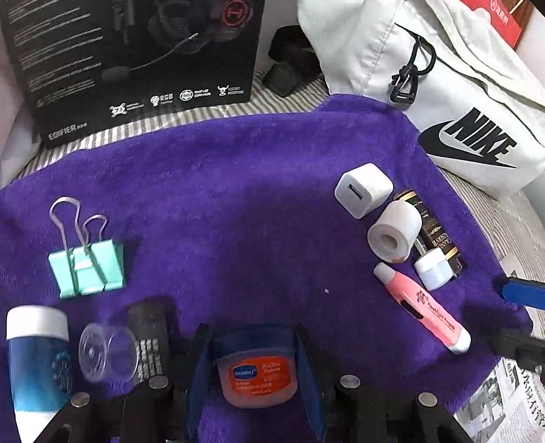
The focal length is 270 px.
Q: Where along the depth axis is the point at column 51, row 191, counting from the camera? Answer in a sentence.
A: It's roughly 12.5 cm from the lens.
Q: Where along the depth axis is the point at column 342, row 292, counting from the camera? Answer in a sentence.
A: It's roughly 14.4 cm from the lens.
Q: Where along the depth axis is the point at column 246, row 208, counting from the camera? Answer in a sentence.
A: It's roughly 16.6 cm from the lens.
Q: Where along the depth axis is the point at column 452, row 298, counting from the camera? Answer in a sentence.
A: It's roughly 15.7 cm from the lens.
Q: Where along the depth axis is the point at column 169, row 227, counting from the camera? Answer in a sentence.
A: It's roughly 14.9 cm from the lens.
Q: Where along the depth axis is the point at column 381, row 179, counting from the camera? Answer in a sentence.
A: It's roughly 17.0 cm from the lens.
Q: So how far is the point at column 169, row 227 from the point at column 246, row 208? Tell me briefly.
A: Roughly 4.9 cm in a straight line.
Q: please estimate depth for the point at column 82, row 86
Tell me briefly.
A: Around 15.6 cm.
